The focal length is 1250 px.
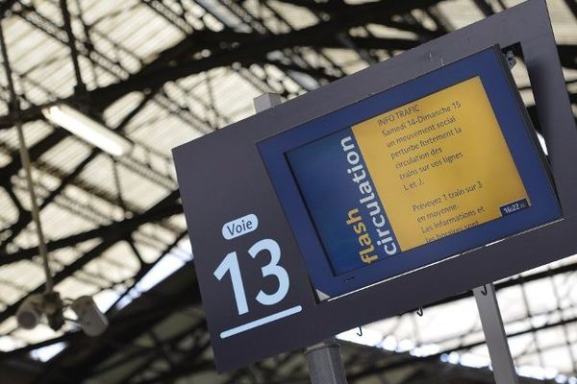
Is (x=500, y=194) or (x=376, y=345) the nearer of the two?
(x=500, y=194)

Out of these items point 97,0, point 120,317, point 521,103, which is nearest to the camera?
point 521,103

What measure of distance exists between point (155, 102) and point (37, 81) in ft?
11.0

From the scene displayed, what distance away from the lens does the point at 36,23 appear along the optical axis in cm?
2319

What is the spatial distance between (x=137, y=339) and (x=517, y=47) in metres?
32.0

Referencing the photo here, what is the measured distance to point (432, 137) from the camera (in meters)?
6.09

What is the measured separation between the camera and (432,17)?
23375mm

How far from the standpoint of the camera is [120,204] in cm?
2902

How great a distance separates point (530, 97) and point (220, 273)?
1906 mm

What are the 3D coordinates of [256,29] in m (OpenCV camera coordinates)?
(-0.65, -3.27, 25.02)

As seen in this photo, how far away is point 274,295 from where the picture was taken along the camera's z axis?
6.52 m

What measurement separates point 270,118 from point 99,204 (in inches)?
903

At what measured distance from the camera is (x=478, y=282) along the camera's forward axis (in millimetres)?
6031

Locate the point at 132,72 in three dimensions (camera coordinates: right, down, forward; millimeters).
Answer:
(-3231, -2475, 25750)

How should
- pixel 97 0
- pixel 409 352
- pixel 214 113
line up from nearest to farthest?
pixel 97 0
pixel 214 113
pixel 409 352

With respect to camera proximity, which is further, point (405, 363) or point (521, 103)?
point (405, 363)

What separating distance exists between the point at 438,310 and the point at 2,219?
1611 cm

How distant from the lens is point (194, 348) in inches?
1489

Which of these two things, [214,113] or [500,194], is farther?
[214,113]

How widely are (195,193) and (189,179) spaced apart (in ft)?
0.32

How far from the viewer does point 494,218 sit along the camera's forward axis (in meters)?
5.98

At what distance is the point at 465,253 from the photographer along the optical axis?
19.8 ft

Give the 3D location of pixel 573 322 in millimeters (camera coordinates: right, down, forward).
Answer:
(9122, 4169, 39844)
